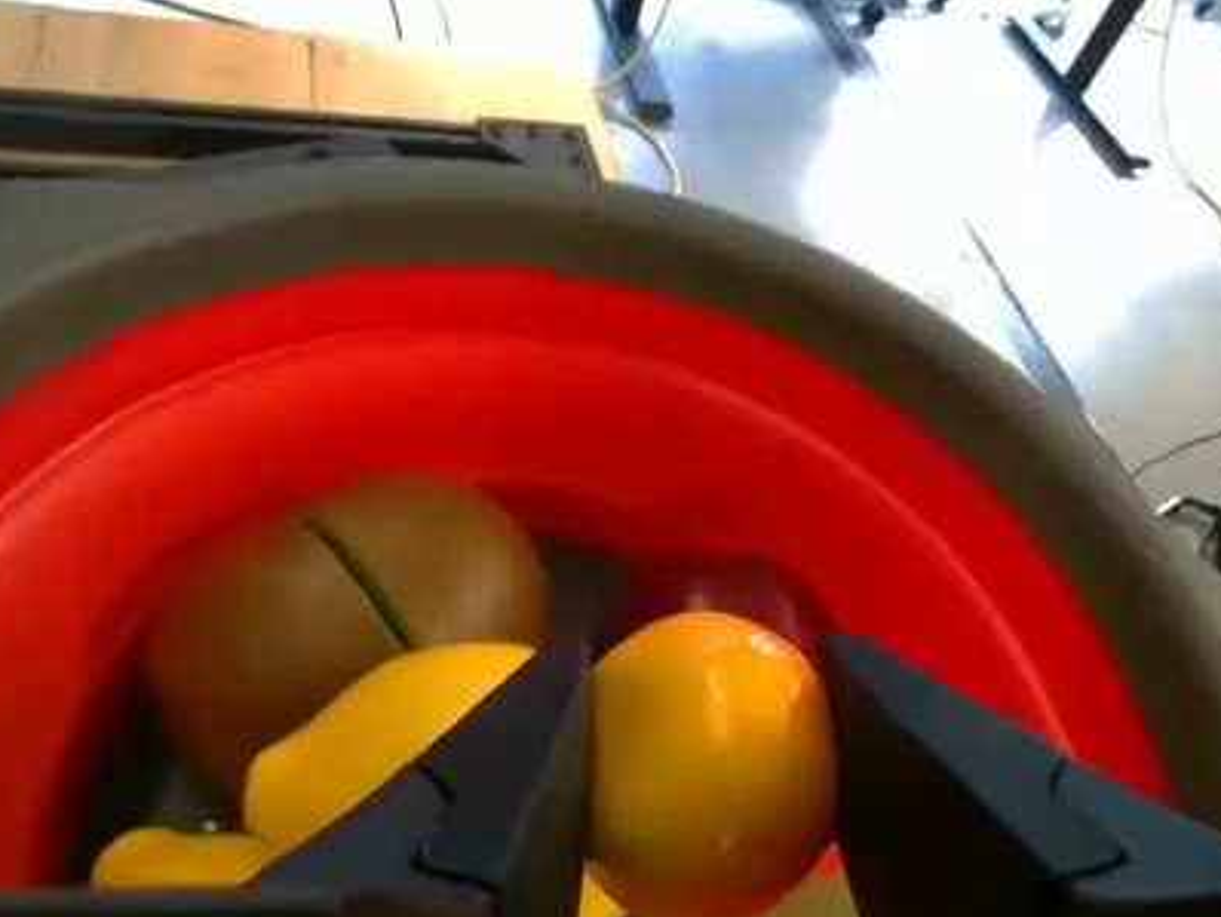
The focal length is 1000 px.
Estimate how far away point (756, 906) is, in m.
0.094
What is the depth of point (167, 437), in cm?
15.7
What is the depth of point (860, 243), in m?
2.150
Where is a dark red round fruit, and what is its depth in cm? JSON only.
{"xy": [743, 587], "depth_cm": 17.9}
